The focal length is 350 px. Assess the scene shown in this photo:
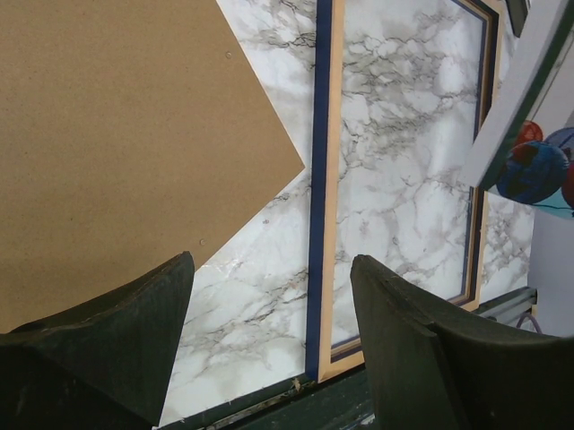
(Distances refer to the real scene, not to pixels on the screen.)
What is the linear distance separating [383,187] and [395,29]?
0.169 m

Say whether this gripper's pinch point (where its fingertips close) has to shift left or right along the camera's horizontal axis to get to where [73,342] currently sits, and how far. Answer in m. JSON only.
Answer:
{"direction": "left", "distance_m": 0.035}

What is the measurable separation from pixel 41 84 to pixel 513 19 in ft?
2.115

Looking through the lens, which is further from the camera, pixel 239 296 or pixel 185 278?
pixel 239 296

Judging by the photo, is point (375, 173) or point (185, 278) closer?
point (185, 278)

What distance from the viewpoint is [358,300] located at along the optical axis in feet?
0.459

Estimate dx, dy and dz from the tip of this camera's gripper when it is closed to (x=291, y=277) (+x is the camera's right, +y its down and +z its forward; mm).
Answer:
(8, 34, 169)

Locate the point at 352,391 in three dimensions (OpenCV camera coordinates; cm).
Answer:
(7.1, 19.5, 39.6)

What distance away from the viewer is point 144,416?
0.327 ft

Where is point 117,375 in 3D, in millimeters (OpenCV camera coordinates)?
(-41, 37, 83)

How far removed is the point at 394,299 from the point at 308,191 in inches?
9.02

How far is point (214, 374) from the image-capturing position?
280 mm

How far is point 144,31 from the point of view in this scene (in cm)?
21.7

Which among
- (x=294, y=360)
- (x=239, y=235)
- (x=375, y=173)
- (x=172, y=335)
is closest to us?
(x=172, y=335)

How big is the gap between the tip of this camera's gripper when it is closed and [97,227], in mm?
127

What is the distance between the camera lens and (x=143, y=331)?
0.098m

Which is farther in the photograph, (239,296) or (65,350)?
(239,296)

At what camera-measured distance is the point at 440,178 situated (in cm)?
46.1

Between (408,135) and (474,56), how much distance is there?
0.193 meters

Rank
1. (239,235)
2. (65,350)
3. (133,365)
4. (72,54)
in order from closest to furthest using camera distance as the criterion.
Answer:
(65,350) < (133,365) < (72,54) < (239,235)

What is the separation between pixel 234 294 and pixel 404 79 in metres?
0.299

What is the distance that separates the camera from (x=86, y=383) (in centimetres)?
7.0

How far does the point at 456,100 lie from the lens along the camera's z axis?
46.4 centimetres

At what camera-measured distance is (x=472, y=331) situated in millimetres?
69

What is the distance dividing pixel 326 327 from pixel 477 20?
46.3cm

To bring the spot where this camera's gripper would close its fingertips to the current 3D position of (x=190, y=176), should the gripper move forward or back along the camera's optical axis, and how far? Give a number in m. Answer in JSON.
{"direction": "forward", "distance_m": 0.096}

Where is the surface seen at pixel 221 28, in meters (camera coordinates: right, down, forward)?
(-0.048, -0.136, 0.248)
